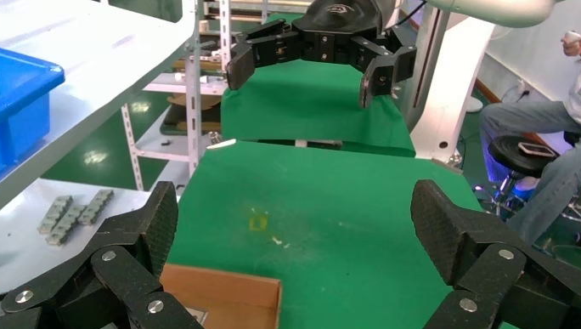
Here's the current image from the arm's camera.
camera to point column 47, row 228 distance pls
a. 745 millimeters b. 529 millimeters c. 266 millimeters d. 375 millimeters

a

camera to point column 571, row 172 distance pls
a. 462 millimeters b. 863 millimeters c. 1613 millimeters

c

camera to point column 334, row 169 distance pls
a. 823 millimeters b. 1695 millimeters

a

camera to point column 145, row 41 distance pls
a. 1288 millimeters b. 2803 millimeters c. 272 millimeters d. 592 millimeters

d

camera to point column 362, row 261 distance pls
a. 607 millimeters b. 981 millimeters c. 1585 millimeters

a

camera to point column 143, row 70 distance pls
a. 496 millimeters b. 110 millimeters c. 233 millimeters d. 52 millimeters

a

